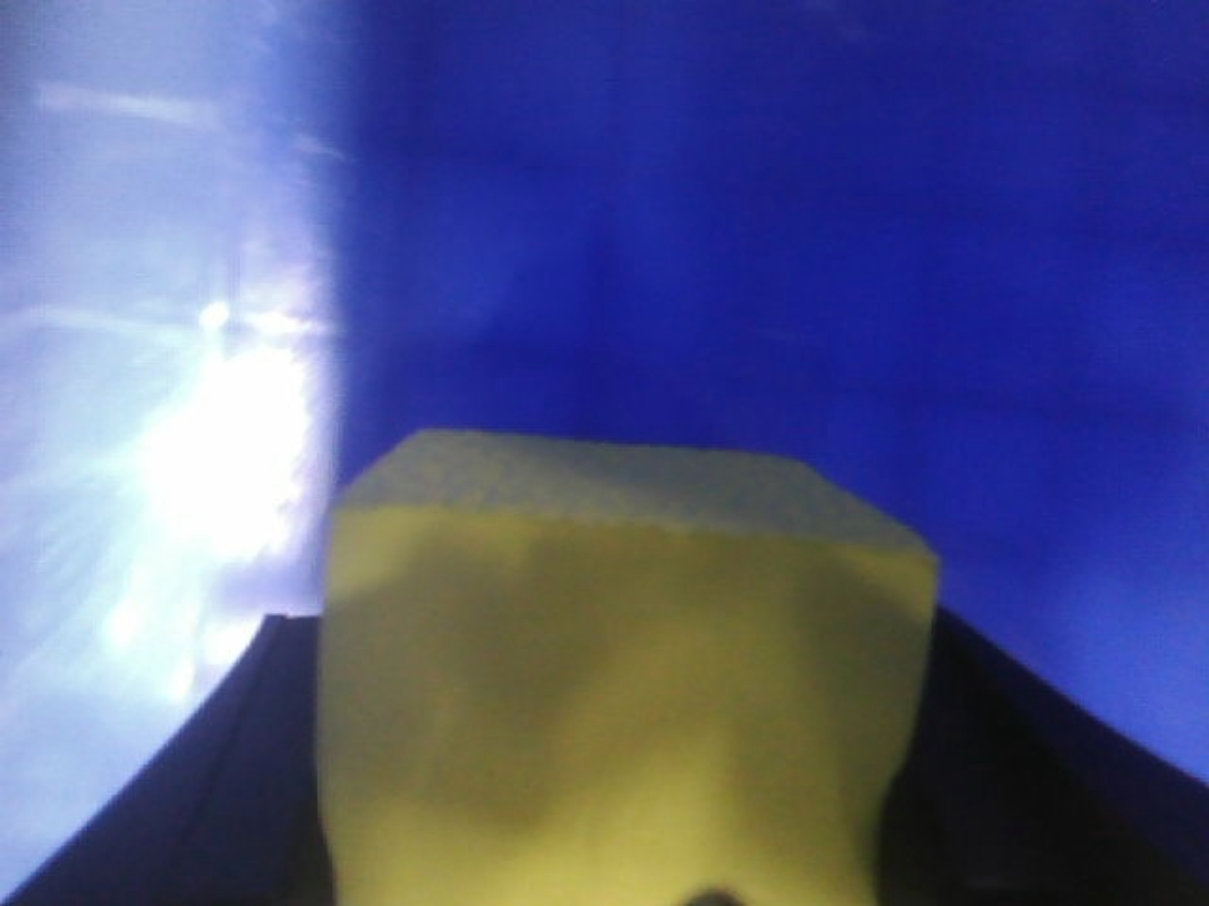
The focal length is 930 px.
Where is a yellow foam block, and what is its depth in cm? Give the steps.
Position in the image: (624, 674)
Edges: (322, 669), (922, 669)
Span in the image = 922 - 322 = 600 px
Real span: about 5.4 cm
Depth = focal length * real span / span in the image = 930 * 5.4 / 600 = 8.4 cm
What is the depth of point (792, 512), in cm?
9.4
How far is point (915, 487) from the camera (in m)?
0.158
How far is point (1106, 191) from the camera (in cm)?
15.8
